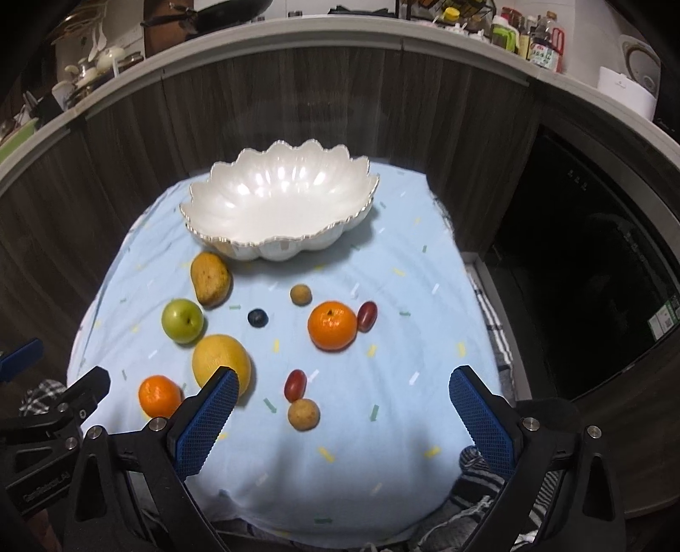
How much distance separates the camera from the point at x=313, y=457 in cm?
That's 18.6 cm.
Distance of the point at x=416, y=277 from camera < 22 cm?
No
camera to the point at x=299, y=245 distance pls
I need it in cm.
Somewhere near 27.6 cm.
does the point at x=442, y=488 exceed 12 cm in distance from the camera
Yes
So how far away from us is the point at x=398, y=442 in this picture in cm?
19.4 cm.
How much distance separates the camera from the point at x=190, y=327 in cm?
The point at x=190, y=327 sits about 23.4 cm away.
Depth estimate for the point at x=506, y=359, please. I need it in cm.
24.6 cm from the camera.
